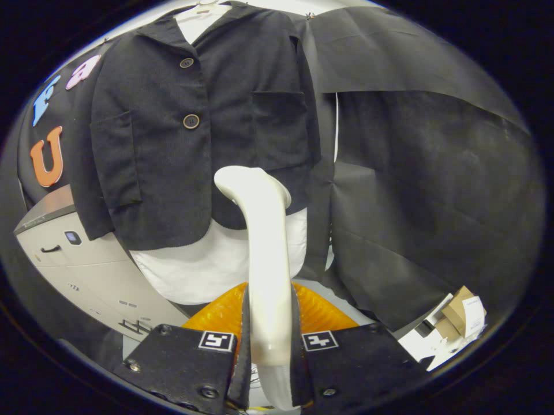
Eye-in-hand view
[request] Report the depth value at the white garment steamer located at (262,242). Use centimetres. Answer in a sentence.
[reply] I'd estimate 13.0 centimeters.
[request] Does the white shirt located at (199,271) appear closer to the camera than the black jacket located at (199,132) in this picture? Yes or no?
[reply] No
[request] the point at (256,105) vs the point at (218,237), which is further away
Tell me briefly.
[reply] the point at (218,237)
